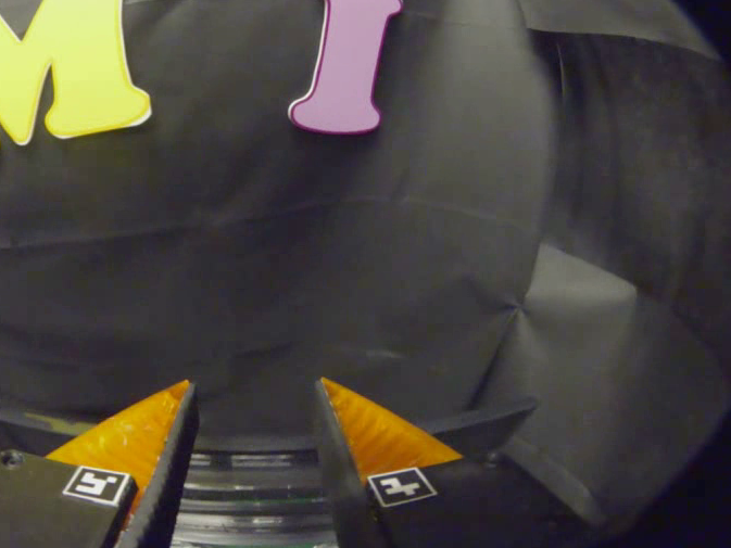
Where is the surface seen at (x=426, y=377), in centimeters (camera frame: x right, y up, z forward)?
(13.7, -24.1, 69.1)

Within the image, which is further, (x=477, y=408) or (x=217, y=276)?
(x=477, y=408)

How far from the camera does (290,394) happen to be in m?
0.750

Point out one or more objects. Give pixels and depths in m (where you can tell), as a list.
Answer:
- washer (253, 495)
- black cloth wall (231, 267): 0.527 m

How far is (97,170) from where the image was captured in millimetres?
348

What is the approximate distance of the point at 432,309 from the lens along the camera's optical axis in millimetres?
629

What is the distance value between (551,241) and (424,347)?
328 millimetres

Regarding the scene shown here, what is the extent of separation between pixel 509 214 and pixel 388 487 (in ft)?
1.694

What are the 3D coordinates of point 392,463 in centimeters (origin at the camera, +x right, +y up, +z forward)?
(1.3, -6.5, 9.1)

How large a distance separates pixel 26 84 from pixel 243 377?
730 mm

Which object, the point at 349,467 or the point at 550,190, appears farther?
the point at 550,190

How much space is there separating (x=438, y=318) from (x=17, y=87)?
799mm

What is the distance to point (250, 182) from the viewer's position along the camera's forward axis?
0.458 m

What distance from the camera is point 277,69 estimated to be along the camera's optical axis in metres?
0.372

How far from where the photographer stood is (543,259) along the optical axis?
20.91 inches

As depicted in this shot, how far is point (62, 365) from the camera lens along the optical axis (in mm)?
500

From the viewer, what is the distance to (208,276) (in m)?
0.517
